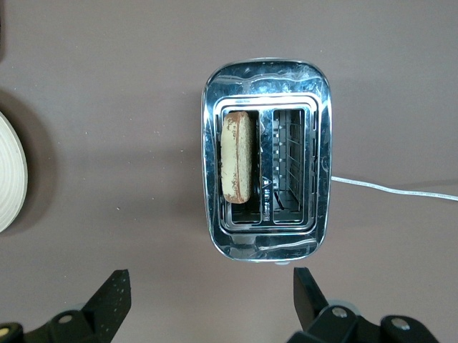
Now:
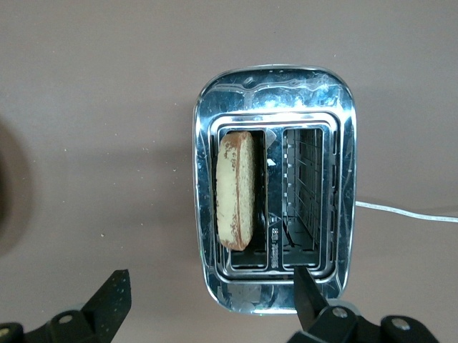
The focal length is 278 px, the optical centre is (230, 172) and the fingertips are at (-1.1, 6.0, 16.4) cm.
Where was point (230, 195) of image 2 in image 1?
[232, 158]
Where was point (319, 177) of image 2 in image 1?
[302, 148]
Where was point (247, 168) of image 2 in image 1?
[244, 141]
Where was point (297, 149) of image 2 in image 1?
[288, 131]
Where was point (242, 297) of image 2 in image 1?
[240, 246]
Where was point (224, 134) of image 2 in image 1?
[226, 113]
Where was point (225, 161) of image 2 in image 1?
[227, 132]
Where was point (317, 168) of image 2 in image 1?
[301, 142]
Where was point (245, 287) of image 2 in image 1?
[243, 238]
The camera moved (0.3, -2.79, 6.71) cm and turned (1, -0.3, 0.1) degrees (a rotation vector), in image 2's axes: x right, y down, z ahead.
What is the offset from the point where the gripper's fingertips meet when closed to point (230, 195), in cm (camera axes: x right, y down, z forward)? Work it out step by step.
In image 1: (232, 158)
Lens distortion: small
With the camera's turn undone = (232, 158) rotated by (-1, 0.3, -0.1) degrees = (233, 163)
Disparity in y = 163 - 195 = -32 px
Pixels from centre = 163 - 172 = -9 px
Depth = (focal length * move down - pixels from centre * move ahead) / disparity = (278 * (-2.79) - (-9) * 6.71) / (-32) = (-775.62 - (-60.39)) / (-32) = -715.23 / (-32) = 22.4 cm
Right of the camera = (x - centre x) * depth / focal length = (230 - 230) * 22.4 / 278 = 0.0 cm
Down from the camera = (y - centre y) * depth / focal length = (195 - 172) * 22.4 / 278 = 1.9 cm
Offset = (right, down, depth) - fingertips = (0.0, 1.9, 22.4) - (-1.1, 6.0, 16.4) = (1.1, -4.1, 6.0) cm
If I closed now, would that point be between the fingertips? no
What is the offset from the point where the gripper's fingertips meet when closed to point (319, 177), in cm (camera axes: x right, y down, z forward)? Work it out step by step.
In image 1: (302, 148)
Lens distortion: small
With the camera's turn undone = (302, 148) rotated by (-1, 0.3, -0.1) degrees = (303, 153)
Disparity in y = 153 - 177 = -24 px
Pixels from centre = 153 - 172 = -19 px
Depth = (focal length * move down - pixels from centre * move ahead) / disparity = (278 * (-2.79) - (-19) * 6.71) / (-24) = (-775.62 - (-127.49)) / (-24) = -648.13 / (-24) = 27.0 cm
Right of the camera = (x - centre x) * depth / focal length = (319 - 230) * 27.0 / 278 = 8.6 cm
Down from the camera = (y - centre y) * depth / focal length = (177 - 172) * 27.0 / 278 = 0.5 cm
Offset = (right, down, depth) - fingertips = (8.6, 0.5, 27.0) - (-1.1, 6.0, 16.4) = (9.7, -5.5, 10.6) cm
If I closed now, would that point be between the fingertips? no
